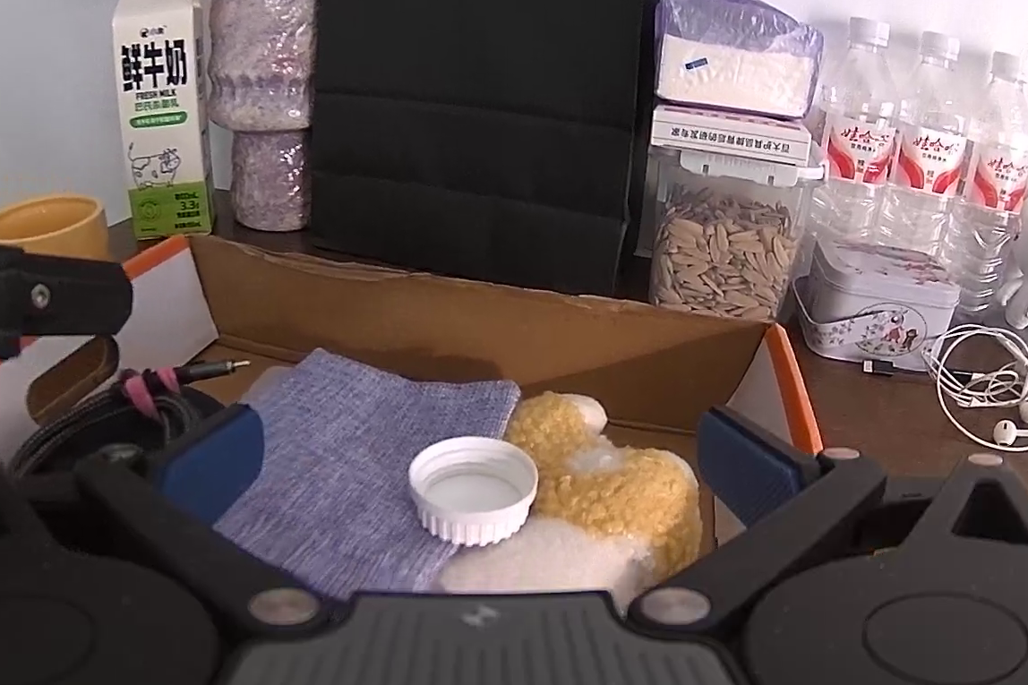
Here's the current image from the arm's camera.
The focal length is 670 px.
- Length of the straight line joining the yellow-and-white plush at (612, 518) and the blue-grey cloth at (329, 510)? Tell me briefly.
- approx 88 millimetres
- Is the white bottle cap at (473, 486)'s width under 20 millimetres? True or false?
- False.
- Report the depth value at the white bottle cap at (473, 486). Tell me briefly.
- 199 millimetres.
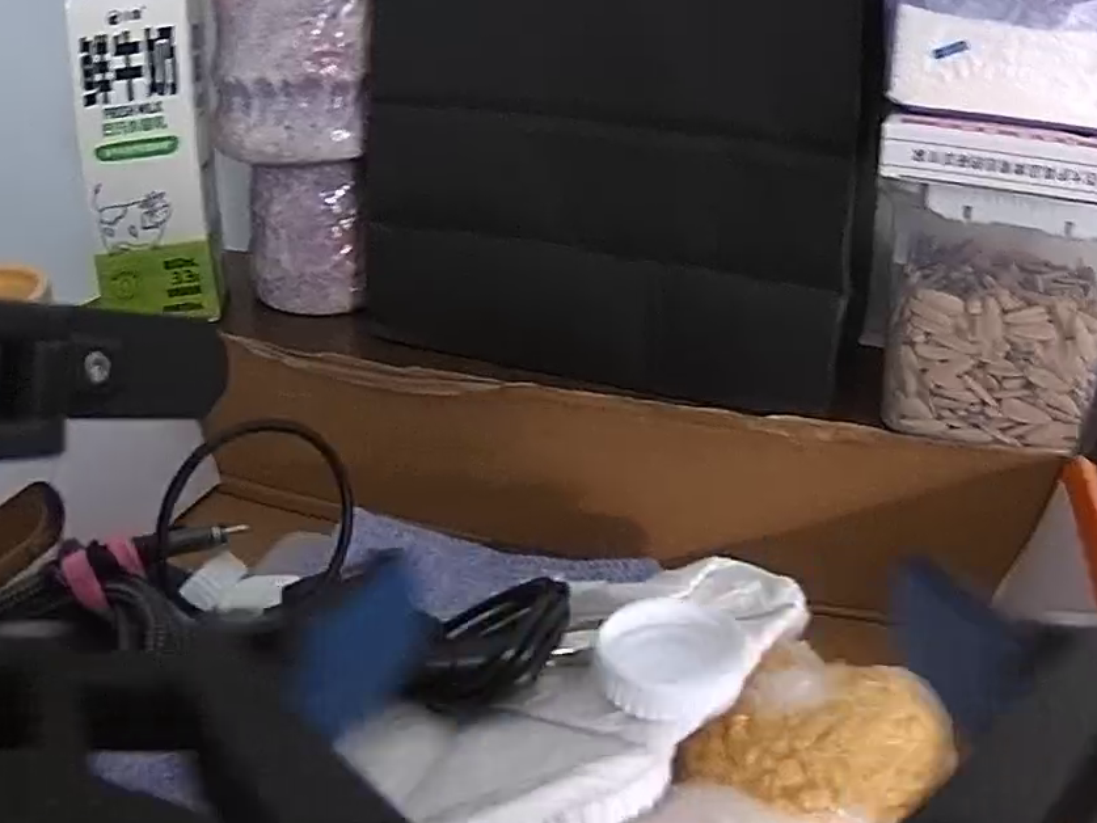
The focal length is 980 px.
- Report the depth value at the small white cap at (674, 661). Tell me briefly.
- 186 millimetres.
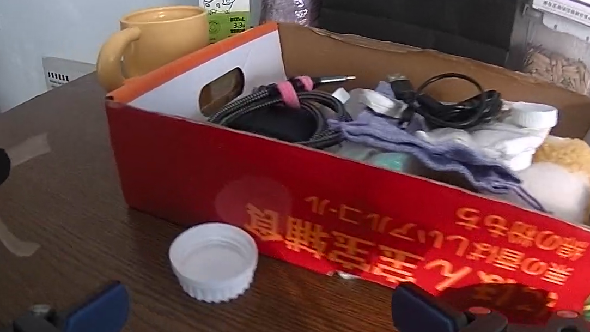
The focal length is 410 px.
- Report the depth value at the tape strip at (22, 249). Tell me briefly.
- 207 millimetres.
